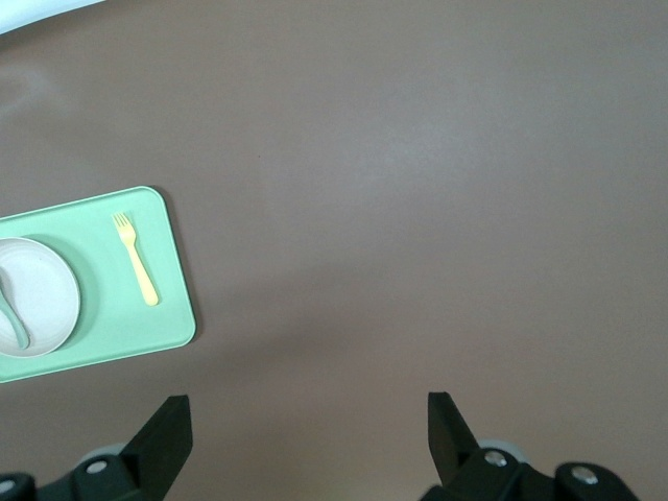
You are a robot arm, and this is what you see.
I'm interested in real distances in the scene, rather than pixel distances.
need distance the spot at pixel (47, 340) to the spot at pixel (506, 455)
About 30.5 in.
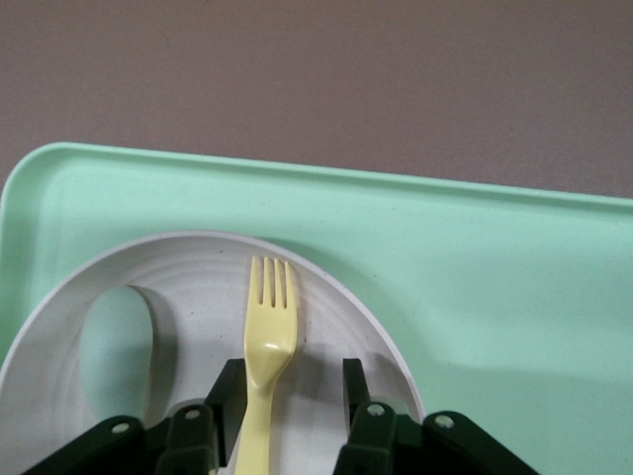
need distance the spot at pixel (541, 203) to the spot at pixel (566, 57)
About 2.7 in.
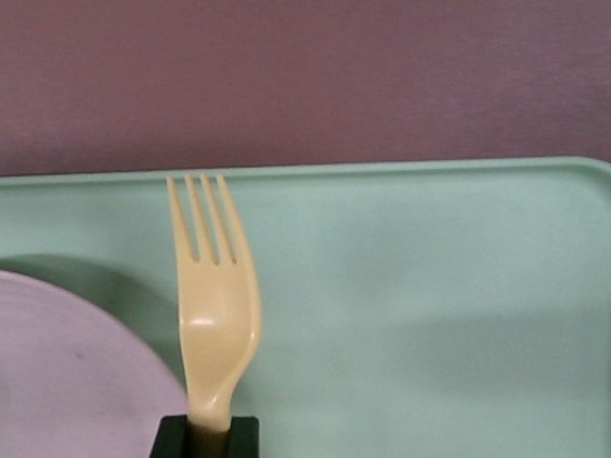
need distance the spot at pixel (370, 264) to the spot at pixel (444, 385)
About 2.3 in.
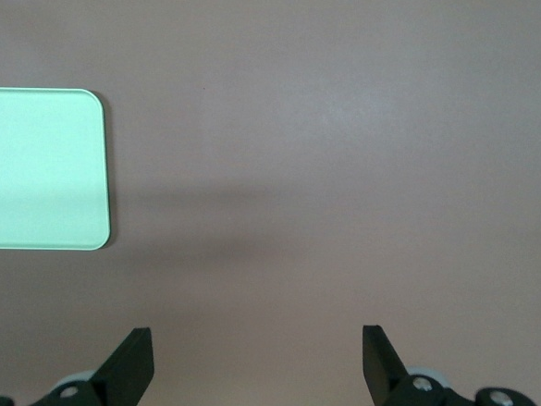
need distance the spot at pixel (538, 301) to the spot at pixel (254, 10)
About 27.1 in.
